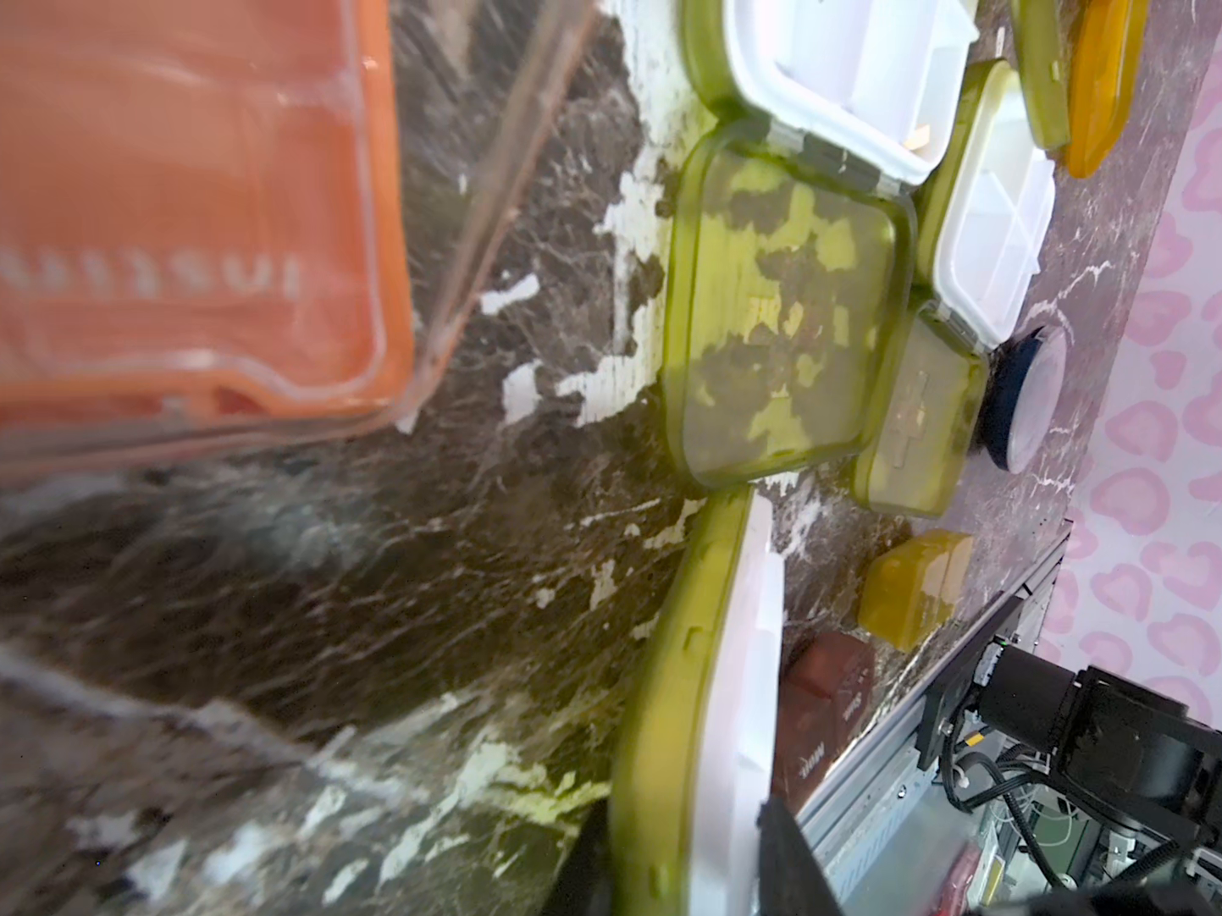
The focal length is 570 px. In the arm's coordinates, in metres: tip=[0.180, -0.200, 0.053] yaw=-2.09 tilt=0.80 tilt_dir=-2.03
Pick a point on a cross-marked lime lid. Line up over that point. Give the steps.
Cross-marked lime lid: pixel (787, 280)
Spot straight below the gripper: (533, 687)
Offset right in the picture ≈ 0.084 m
Offset up in the picture ≈ 0.075 m
Picture right, in the arm's axes = (cos(yaw), sin(yaw)) = (cos(-2.09), sin(-2.09)) = (-0.496, -0.868)
Picture up, in the arm's axes = (-sin(yaw), cos(yaw)) = (0.868, -0.496)
Move = offset right × picture right + offset up × picture up = 0.084 × (-0.496, -0.868) + 0.075 × (0.868, -0.496) = (0.023, -0.110) m
Goal = tip + move = (0.180, -0.200) + (0.023, -0.110) = (0.203, -0.310) m
Distance to move = √(0.023² + (-0.110)²) = 0.112 m
Already lined up (within 0.02 m)? 0.112 ≥ 0.02, so no
